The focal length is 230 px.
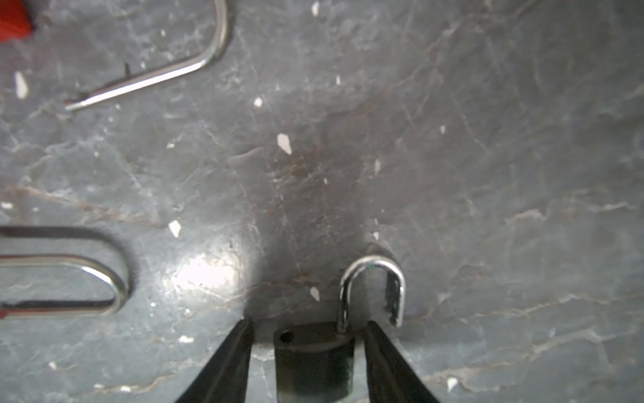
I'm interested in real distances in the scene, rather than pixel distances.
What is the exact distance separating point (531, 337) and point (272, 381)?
0.385 ft

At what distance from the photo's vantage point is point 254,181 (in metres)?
0.081

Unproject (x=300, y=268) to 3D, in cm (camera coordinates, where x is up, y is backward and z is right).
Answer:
(-2.5, -9.0, -0.3)

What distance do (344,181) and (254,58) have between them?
47mm

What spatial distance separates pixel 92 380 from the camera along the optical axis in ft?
0.333

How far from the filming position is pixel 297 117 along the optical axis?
0.076 meters

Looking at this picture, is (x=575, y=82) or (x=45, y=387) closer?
(x=575, y=82)

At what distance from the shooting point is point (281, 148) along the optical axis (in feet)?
0.256

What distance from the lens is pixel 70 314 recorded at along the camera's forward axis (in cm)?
9.2

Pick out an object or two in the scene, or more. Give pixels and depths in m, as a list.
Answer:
- small dark padlock [314, 359]: 0.085 m

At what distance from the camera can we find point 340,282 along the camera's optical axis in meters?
0.091

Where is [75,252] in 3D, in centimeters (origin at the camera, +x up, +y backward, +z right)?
(-1.8, -8.6, -8.9)

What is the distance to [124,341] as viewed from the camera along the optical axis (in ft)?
0.317

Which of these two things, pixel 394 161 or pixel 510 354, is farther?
pixel 510 354

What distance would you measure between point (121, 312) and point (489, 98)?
0.157 m

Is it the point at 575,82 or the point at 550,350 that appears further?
the point at 550,350

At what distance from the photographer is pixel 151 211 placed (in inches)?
3.25

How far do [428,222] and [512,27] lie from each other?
63 mm
